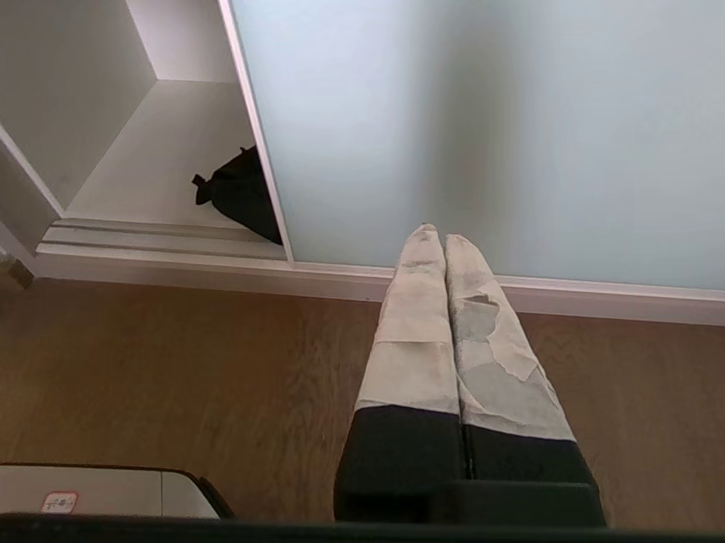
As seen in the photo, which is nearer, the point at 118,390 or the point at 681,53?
the point at 681,53

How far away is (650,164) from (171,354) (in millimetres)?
821

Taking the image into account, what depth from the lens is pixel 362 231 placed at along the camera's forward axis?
2.649 feet

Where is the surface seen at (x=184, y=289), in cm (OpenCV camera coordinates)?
(-34.3, 3.4, 96.7)

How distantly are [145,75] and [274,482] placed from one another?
99.8cm

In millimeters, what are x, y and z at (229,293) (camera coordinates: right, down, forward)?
(-254, 43, 958)

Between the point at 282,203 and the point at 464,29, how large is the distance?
0.378m

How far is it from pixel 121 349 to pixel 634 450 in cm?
89.7

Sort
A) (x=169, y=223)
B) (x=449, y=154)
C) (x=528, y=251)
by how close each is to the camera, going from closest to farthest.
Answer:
(x=449, y=154), (x=528, y=251), (x=169, y=223)

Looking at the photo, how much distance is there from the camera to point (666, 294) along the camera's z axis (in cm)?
83.0

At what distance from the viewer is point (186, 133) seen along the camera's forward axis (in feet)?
3.714

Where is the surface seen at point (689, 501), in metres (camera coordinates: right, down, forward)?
(0.509, 0.358, 0.716)

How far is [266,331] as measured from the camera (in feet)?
2.956

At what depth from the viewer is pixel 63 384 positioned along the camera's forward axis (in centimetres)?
85.1

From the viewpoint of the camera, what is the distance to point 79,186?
40.04 inches

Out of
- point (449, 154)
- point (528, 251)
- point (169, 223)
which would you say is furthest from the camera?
point (169, 223)

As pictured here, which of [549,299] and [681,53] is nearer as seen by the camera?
[681,53]

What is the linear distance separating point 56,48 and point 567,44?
908 mm

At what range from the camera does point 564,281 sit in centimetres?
84.8

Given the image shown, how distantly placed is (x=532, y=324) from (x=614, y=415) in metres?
0.207

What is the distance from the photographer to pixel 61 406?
82.6 centimetres

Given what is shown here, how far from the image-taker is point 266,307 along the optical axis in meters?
0.934

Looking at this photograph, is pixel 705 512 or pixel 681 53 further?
pixel 705 512
